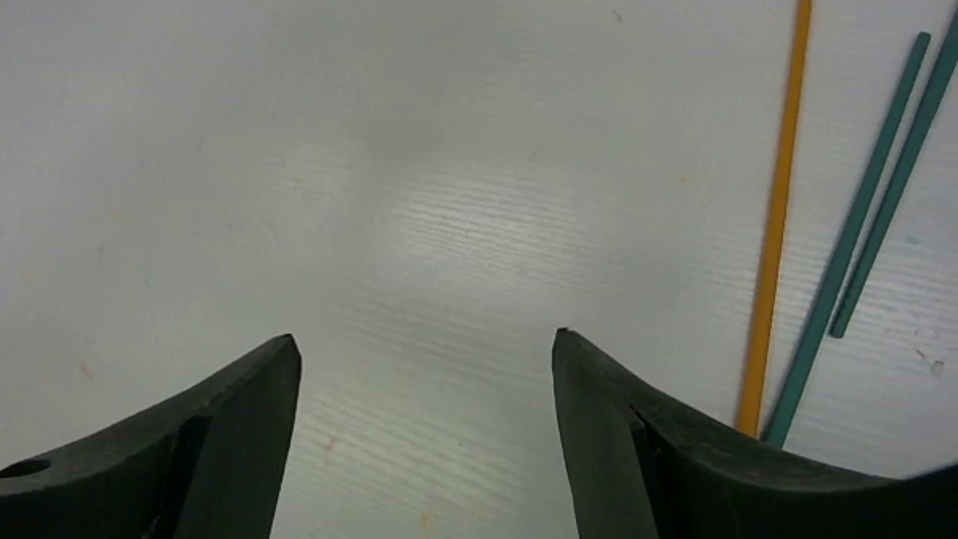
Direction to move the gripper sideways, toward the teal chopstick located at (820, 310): right.
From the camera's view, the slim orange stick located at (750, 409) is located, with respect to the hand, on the right.
